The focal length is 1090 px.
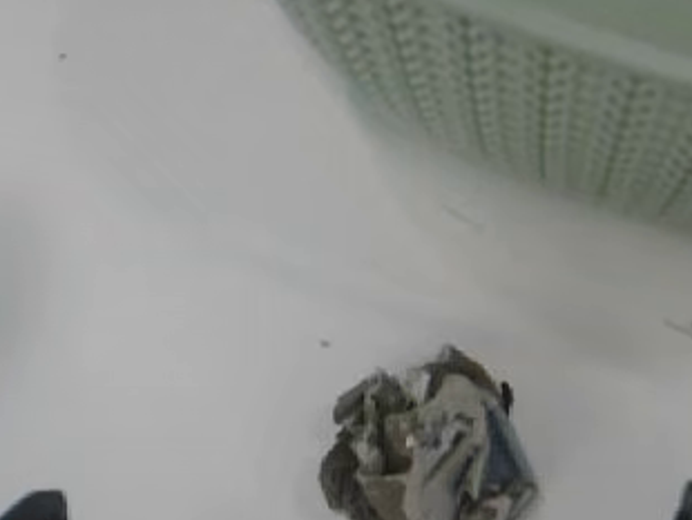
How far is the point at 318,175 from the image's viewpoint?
207 mm

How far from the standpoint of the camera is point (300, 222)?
0.20 m

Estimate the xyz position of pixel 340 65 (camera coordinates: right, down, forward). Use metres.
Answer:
(-0.001, -0.030, 0.171)

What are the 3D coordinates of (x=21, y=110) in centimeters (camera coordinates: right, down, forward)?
(-6.4, -2.9, 21.8)

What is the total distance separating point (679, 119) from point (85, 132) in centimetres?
12.3

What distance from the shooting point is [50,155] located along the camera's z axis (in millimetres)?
215

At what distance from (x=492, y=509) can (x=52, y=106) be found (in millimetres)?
117

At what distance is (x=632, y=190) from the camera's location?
16.3cm

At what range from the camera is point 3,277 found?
207 millimetres

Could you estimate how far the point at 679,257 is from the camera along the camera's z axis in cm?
19.3

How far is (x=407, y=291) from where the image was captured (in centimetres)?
19.7

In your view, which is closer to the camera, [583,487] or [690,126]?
[690,126]

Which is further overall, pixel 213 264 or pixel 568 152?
pixel 213 264

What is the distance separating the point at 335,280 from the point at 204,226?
0.03m

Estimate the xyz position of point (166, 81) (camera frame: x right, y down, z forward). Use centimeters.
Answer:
(-3.5, -3.5, 21.7)

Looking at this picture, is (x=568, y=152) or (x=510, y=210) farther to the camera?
(x=510, y=210)

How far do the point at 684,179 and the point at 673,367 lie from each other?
49 millimetres

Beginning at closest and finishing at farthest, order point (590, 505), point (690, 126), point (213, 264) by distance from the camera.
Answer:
point (690, 126)
point (590, 505)
point (213, 264)

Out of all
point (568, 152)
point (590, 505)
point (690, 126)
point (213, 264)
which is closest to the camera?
point (690, 126)

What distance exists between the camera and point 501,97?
147mm

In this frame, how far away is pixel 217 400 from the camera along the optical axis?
195 millimetres

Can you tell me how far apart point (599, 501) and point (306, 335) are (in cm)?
5.8

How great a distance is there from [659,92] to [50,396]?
0.12 meters
